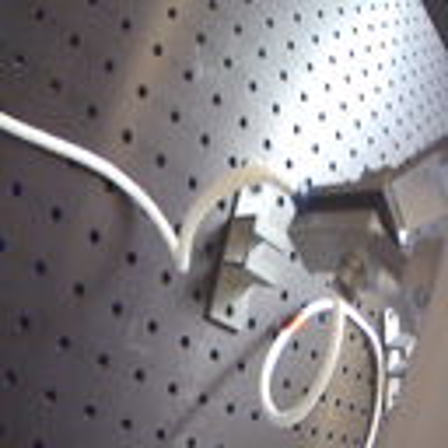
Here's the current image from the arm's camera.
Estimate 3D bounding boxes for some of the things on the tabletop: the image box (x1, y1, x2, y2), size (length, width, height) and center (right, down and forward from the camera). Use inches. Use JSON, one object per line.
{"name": "silver metal bracket", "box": [210, 186, 294, 332], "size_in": [3.3, 1.9, 1.2], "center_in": [1.0, 0.7, 10.1]}

